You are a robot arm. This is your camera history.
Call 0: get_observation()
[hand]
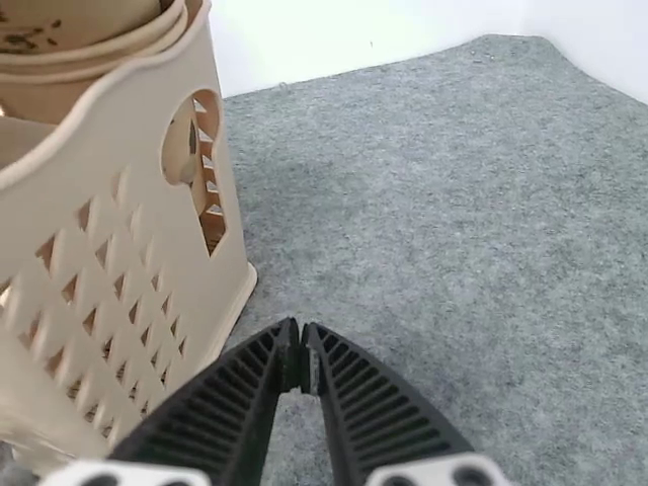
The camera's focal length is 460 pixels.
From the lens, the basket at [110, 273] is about 156 millimeters away.
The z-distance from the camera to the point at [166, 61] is 155 millimeters.
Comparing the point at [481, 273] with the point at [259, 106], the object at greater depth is the point at [259, 106].
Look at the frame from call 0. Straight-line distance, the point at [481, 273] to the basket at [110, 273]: 212 millimeters.
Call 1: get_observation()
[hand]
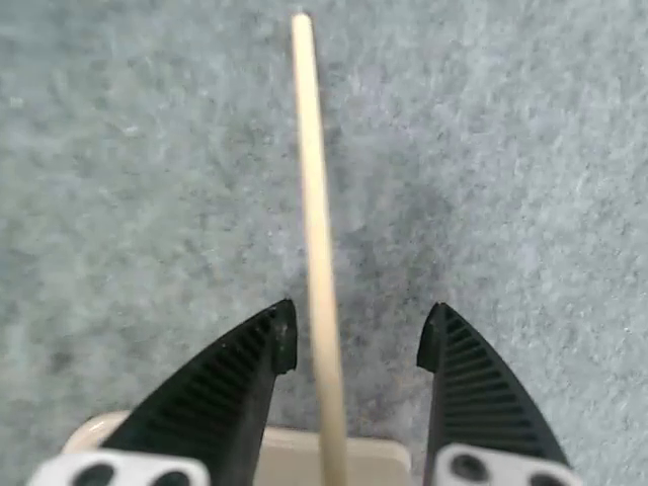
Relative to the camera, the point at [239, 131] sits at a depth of 141 millimeters.
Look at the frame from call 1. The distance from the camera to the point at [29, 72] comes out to 118 millimeters.
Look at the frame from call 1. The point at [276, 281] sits 161 millimeters from the camera.
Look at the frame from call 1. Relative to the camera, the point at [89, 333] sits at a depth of 145 millimeters.
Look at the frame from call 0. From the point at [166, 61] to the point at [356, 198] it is 202 millimeters.
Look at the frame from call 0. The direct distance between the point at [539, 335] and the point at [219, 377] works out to 206 millimeters.
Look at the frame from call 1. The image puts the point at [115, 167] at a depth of 132 millimeters.
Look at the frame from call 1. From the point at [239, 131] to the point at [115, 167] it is 37 millimeters.
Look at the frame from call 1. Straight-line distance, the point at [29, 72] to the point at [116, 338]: 81 millimeters.
